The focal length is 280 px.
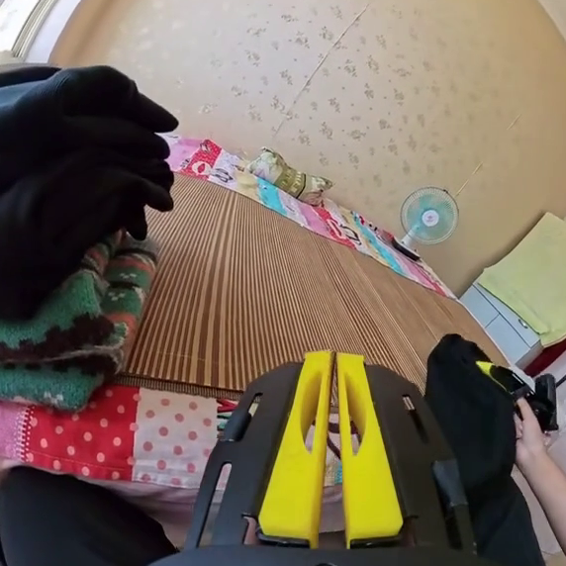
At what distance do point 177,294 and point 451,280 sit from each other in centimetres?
225.5

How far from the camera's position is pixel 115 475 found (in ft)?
0.64

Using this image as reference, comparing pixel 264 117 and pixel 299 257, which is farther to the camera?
pixel 264 117

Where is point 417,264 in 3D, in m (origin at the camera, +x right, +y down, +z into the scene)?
(0.770, -0.137, 1.528)

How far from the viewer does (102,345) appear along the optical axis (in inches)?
7.67

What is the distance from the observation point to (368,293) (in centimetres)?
80.1

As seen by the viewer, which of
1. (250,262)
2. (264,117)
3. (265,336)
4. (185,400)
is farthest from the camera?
(264,117)

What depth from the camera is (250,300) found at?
48.6 cm

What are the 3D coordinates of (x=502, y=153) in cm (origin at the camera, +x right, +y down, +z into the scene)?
(146.0, -105.4, 154.1)

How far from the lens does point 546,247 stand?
5.262ft

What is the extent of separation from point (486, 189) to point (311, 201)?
1.34 meters

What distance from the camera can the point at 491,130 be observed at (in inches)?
57.74

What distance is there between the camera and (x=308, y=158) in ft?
5.22

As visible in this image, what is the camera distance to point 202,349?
34.2 cm

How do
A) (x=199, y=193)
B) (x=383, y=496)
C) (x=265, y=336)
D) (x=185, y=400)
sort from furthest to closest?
(x=199, y=193) → (x=265, y=336) → (x=185, y=400) → (x=383, y=496)

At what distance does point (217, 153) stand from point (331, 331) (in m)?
1.25

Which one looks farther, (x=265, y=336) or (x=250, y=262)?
(x=250, y=262)

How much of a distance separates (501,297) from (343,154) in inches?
62.72

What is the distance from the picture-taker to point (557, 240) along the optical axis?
1537 millimetres

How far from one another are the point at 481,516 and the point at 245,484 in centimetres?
53.3

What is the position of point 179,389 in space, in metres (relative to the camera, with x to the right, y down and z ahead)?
(-0.115, 0.106, 0.277)

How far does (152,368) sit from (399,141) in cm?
179.0

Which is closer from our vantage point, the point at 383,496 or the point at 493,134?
the point at 383,496
